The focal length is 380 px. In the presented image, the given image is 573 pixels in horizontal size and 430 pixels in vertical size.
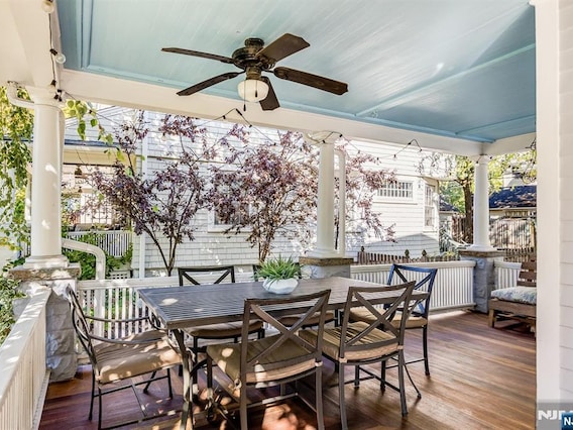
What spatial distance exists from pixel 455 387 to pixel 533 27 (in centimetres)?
306

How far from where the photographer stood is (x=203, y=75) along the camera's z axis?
12.3 feet

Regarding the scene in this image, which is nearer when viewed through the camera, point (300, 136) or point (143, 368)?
point (143, 368)

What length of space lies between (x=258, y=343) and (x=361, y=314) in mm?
1457

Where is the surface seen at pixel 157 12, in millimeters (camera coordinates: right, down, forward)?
(-896, -1408, 2641)

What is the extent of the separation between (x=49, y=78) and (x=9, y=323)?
93.9 inches

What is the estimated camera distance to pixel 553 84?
2174mm

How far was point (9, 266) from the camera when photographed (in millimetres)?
4659

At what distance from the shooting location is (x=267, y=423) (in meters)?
2.82

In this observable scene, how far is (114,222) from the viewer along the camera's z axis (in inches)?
335

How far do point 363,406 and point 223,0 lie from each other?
319 cm

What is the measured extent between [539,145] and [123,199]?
6.00 metres

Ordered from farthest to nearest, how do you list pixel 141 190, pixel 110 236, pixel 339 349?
pixel 110 236 > pixel 141 190 > pixel 339 349

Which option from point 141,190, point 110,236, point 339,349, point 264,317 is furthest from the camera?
point 110,236

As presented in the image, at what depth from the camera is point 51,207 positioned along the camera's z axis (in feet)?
11.5

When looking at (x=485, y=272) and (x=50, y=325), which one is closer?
(x=50, y=325)

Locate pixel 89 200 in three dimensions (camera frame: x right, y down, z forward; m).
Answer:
(-3.75, -0.28, 7.17)

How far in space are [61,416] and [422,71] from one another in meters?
4.27

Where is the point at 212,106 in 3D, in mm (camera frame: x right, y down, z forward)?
(-840, -1225, 4303)

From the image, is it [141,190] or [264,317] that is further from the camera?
[141,190]

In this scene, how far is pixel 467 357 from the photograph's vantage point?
4373 millimetres

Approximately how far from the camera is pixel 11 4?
2.14m

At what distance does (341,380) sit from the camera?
2779 mm
